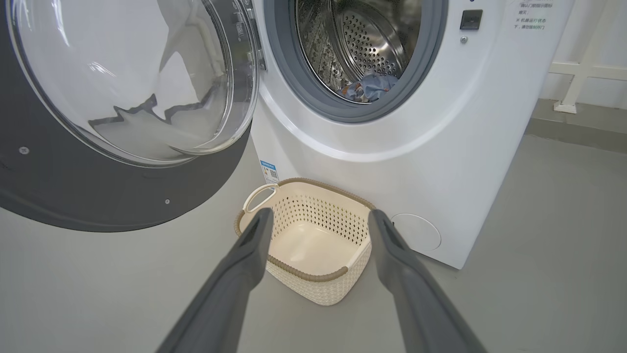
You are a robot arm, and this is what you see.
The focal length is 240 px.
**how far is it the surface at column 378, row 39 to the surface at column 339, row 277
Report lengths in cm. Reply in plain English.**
A straight line from the surface at column 378, row 39 to the surface at column 339, row 277 would be 59.9 centimeters long.

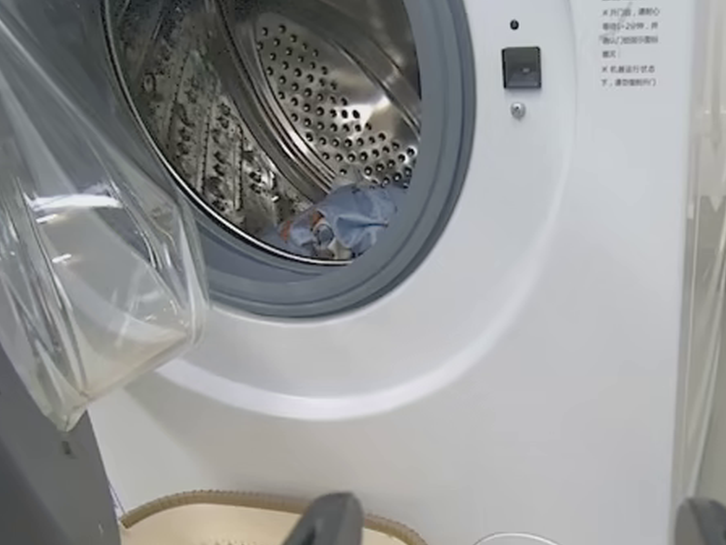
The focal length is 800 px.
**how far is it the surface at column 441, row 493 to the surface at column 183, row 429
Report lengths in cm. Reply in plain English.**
A straight line from the surface at column 441, row 493 to the surface at column 183, row 429 would be 22.1 centimeters long.

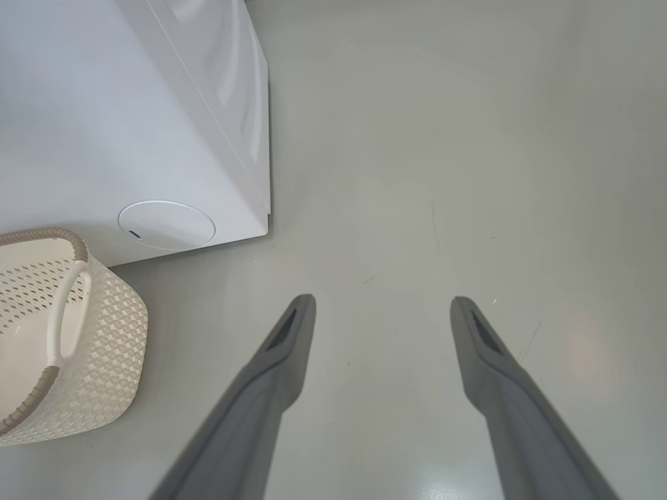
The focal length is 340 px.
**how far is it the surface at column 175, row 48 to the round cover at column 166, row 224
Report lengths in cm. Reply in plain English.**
A straight line from the surface at column 175, row 48 to the round cover at column 166, row 224 would be 19.8 centimeters long.

